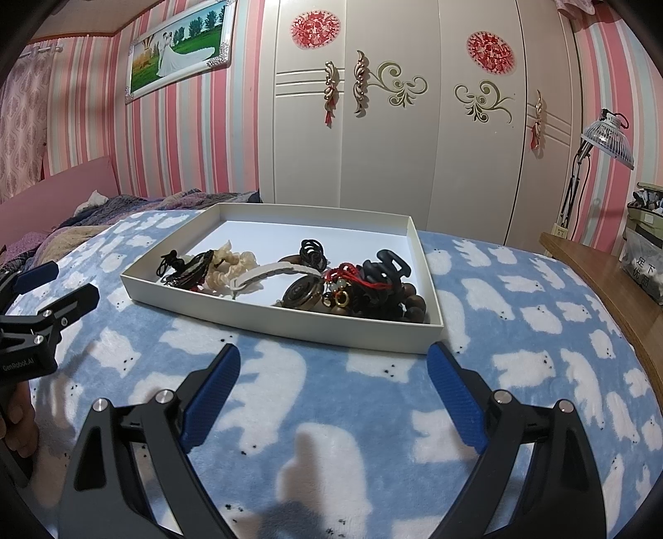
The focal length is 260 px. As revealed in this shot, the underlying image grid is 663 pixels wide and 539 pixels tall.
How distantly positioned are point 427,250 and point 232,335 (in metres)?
0.285

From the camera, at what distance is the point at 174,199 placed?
1371mm

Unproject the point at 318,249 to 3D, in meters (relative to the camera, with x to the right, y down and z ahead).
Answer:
(-0.016, -0.026, 0.297)

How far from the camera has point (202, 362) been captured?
17.6cm

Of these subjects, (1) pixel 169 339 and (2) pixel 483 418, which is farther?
(1) pixel 169 339

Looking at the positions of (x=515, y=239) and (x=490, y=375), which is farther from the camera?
(x=515, y=239)

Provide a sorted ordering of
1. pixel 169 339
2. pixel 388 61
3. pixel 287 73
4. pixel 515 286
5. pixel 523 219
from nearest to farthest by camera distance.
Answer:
pixel 169 339 < pixel 515 286 < pixel 388 61 < pixel 287 73 < pixel 523 219

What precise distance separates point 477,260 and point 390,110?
83.2cm

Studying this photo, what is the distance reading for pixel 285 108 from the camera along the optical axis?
3.070ft

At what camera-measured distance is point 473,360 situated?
0.185 meters

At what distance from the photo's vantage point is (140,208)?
52.49 inches

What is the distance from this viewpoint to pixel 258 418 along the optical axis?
14.2 centimetres

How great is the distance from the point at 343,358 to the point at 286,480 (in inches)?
4.12

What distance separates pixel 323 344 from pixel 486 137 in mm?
1096

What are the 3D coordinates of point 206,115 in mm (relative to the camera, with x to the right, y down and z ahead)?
(-976, -1219, 1531)

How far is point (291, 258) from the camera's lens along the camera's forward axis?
29.8cm

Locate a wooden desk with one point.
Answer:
[600, 270]

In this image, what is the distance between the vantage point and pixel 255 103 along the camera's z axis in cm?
145.2
